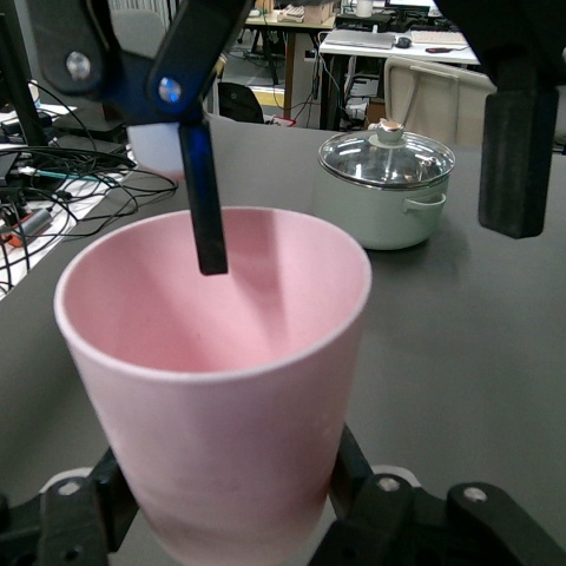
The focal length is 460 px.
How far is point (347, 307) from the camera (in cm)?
11.2
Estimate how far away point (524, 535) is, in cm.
9.2
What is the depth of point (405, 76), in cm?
155.5
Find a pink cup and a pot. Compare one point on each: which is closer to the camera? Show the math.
Pink cup: pixel (218, 376), depth ≈ 7.6 cm
Pot: pixel (380, 189), depth ≈ 73.9 cm
Comparison: 7.6 < 73.9
Closer to the camera: pink cup
